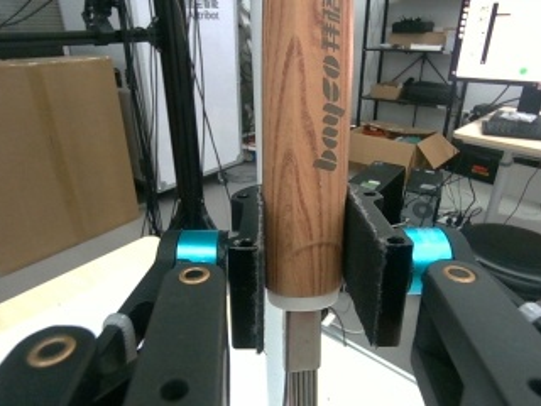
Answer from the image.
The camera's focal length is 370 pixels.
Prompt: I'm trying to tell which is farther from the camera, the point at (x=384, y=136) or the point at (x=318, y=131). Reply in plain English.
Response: The more distant is the point at (x=384, y=136).

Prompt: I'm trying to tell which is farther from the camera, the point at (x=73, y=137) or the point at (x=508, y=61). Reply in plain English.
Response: The more distant is the point at (x=73, y=137).

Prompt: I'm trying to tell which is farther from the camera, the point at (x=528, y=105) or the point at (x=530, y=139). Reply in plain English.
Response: The more distant is the point at (x=528, y=105).

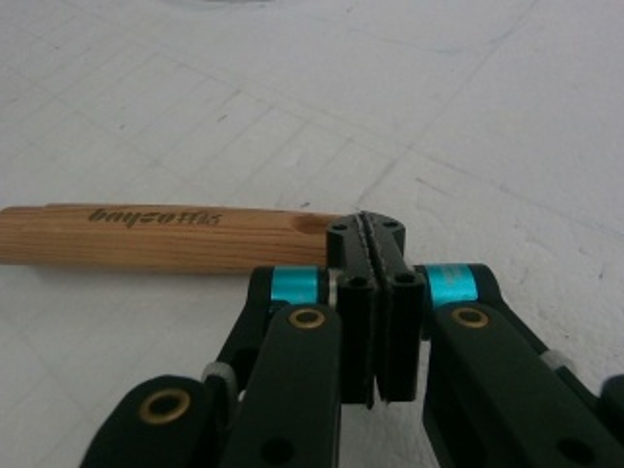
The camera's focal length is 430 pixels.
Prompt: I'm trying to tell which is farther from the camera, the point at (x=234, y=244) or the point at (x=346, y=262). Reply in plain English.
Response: The more distant is the point at (x=234, y=244).

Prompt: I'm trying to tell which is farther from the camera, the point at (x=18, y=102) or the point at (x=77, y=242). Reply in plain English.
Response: The more distant is the point at (x=18, y=102).

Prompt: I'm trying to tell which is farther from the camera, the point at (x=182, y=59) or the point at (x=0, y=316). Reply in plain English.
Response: The more distant is the point at (x=182, y=59).

